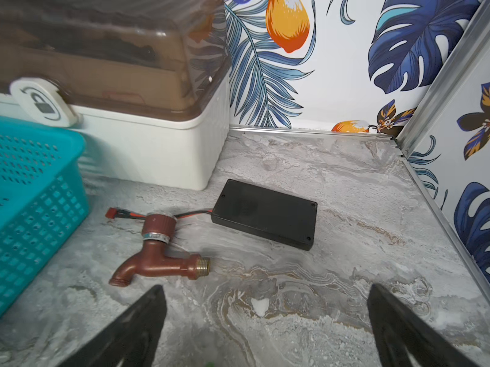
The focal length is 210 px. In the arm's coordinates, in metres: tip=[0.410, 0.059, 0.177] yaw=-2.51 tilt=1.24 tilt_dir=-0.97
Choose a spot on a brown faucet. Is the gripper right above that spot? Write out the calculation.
Brown faucet: at (162, 257)
Going straight down, the gripper lands at: (254, 351)
Gap right in the image ≈ -0.117 m
Gap up in the image ≈ 0.078 m
Image right, in the arm's axes = (cos(yaw), sin(yaw)) = (cos(-2.51), sin(-2.51)) = (-0.807, -0.590)
Image up, in the arm's axes = (-sin(yaw), cos(yaw)) = (0.590, -0.807)
Move = gap right × image right + gap up × image up = -0.117 × (-0.807, -0.590) + 0.078 × (0.590, -0.807) = (0.140, 0.006) m
Goal = tip + move = (0.410, 0.059) + (0.140, 0.006) = (0.550, 0.065) m
Length of the move = √(0.140² + 0.006²) = 0.140 m
Lined up (within 0.02 m)? 0.140 ≥ 0.02, so no
